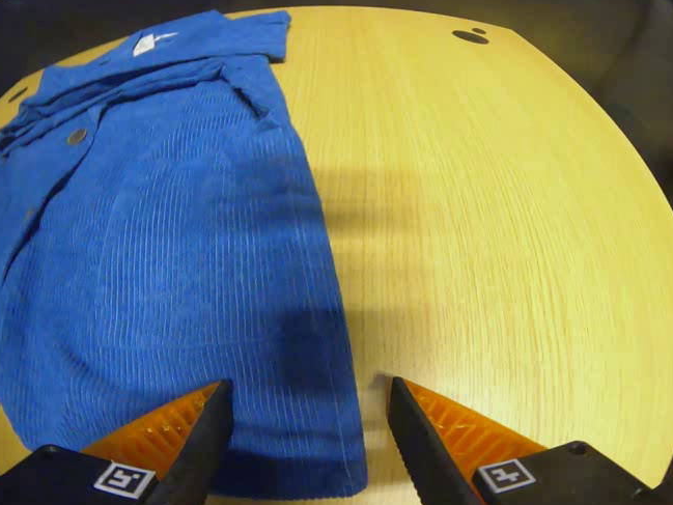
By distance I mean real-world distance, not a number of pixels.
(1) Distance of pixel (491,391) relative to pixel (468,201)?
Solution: 12.0cm
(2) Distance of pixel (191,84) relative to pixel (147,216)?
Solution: 18.2cm
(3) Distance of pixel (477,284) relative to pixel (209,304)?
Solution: 13.4cm
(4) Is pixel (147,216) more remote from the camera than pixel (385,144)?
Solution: no
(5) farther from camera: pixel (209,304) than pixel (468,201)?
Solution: no
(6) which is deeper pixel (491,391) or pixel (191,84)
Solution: pixel (191,84)
